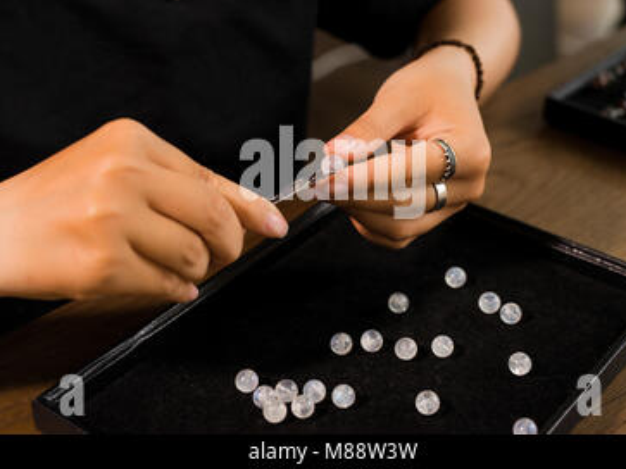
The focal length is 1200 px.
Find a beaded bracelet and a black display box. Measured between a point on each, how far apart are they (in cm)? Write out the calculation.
Beaded bracelet: at (461, 47), depth ≈ 78.7 cm
Black display box: at (354, 299), depth ≈ 67.1 cm
Gap across the image ≈ 17.1 cm
Depth gap = 78.7 - 67.1 = 11.6 cm
Total distance = sqrt(gap across the image^2 + depth gap^2) = sqrt(17.1^2 + 11.6^2) = 20.7 cm
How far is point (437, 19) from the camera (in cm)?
84.2
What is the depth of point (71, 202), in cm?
56.9
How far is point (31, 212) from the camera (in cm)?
57.5
